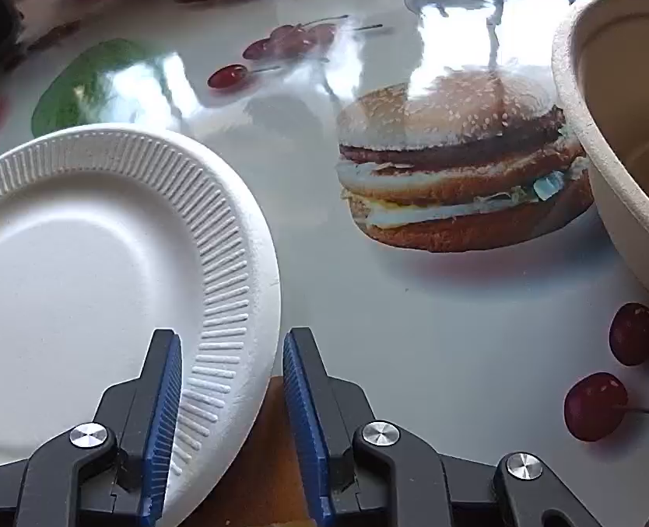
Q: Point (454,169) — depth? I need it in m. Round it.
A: Relative to the camera, point (454,169) sits at a depth of 0.16 metres.
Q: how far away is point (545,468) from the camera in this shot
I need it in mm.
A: Point (545,468) is at a depth of 75 millimetres.
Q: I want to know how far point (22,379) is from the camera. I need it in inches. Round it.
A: Point (22,379) sits 5 inches from the camera.
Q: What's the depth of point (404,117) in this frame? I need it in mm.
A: The camera sees point (404,117) at a depth of 176 millimetres.
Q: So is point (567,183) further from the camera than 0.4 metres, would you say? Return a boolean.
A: false
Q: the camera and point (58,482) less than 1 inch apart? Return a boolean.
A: false
